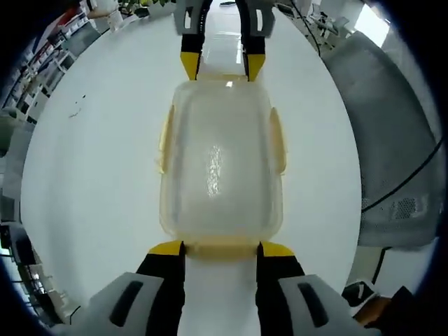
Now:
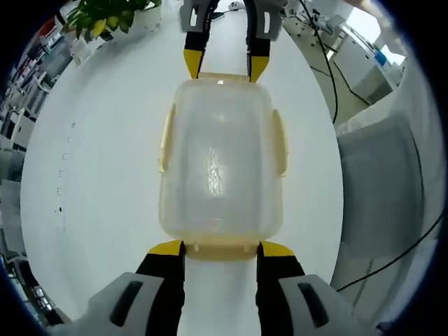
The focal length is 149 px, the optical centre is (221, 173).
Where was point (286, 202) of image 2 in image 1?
[281, 70]
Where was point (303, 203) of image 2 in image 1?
[296, 74]
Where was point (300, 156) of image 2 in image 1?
[288, 56]
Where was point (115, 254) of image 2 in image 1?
[129, 105]
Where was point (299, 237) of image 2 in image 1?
[300, 91]
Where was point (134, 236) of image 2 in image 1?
[156, 85]
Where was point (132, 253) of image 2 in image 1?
[148, 97]
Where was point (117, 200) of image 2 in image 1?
[150, 71]
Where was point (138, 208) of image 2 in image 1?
[168, 70]
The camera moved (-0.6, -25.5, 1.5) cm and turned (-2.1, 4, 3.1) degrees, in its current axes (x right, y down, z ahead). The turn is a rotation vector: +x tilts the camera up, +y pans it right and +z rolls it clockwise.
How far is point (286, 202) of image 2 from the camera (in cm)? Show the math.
Same point in image 1: (281, 70)
Lens distortion: too large to triangulate
Depth ≈ 20.1 cm
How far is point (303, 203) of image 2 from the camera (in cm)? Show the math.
Same point in image 1: (296, 74)
Lens distortion: too large to triangulate
Depth ≈ 20.2 cm
